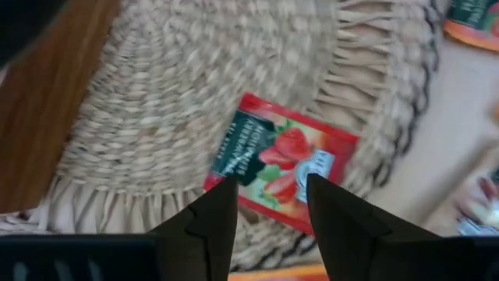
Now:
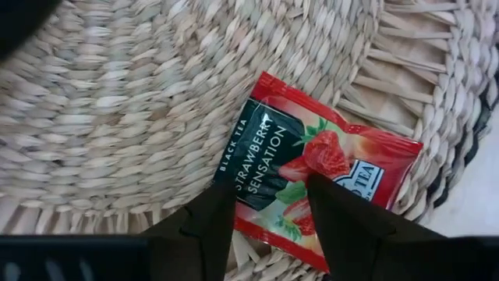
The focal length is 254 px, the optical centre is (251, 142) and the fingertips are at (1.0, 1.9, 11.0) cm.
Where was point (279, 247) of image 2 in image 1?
[262, 213]
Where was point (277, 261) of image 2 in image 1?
[262, 227]
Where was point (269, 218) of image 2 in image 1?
[253, 192]
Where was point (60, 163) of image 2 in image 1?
[118, 161]
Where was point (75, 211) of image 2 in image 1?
[128, 192]
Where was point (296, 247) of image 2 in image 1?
[275, 213]
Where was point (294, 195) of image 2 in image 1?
[271, 174]
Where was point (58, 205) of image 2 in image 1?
[117, 189]
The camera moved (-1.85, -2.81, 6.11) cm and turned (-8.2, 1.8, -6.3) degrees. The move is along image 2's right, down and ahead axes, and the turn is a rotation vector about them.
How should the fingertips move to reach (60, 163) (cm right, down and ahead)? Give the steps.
Match in image 1: (118, 161)
Lens distortion: small
Corrected for the turn = (118, 161) rotated by (8.2, -1.8, 6.3) degrees = (108, 109)
Shift in y = 109 − 163 = -54 px
Pixels from centre = 109 − 142 = -33 px
Depth = (focal length × move down − pixels from centre × move ahead) ÷ shift = (254 × (-2.81) − (-33) × 6.11) ÷ (-54) = (-713.74 − (-201.63)) ÷ (-54) = -512.11 ÷ (-54) = 9.5 cm
Right of the camera = (x − centre x) × depth ÷ focal length = (60 − 251) × 9.5 ÷ 254 = -7.1 cm
Down from the camera = (y − centre y) × depth ÷ focal length = (163 − 142) × 9.5 ÷ 254 = 0.8 cm
From the fingertips = (right, down, depth) − fingertips = (-7.1, 0.8, 9.5) − (1.0, 1.9, 11.0) = (-8.1, -1.1, -1.5) cm
Would the fingertips close on that exact spot? no
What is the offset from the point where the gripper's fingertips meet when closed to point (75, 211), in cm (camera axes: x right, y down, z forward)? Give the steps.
Match in image 1: (128, 192)
Lens distortion: small
Corrected for the turn = (128, 192) rotated by (8.2, -1.8, 6.3) degrees = (117, 141)
Shift in y = 141 − 211 = -70 px
Pixels from centre = 141 − 142 = -1 px
Depth = (focal length × move down − pixels from centre × move ahead) ÷ shift = (254 × (-2.81) − (-1) × 6.11) ÷ (-70) = (-713.74 − (-6.11)) ÷ (-70) = -707.63 ÷ (-70) = 10.1 cm
Right of the camera = (x − centre x) × depth ÷ focal length = (75 − 251) × 10.1 ÷ 254 = -7.0 cm
Down from the camera = (y − centre y) × depth ÷ focal length = (211 − 142) × 10.1 ÷ 254 = 2.7 cm
From the fingertips = (right, down, depth) − fingertips = (-7.0, 2.7, 10.1) − (1.0, 1.9, 11.0) = (-8.0, 0.8, -0.9) cm
Would the fingertips close on that exact spot? no
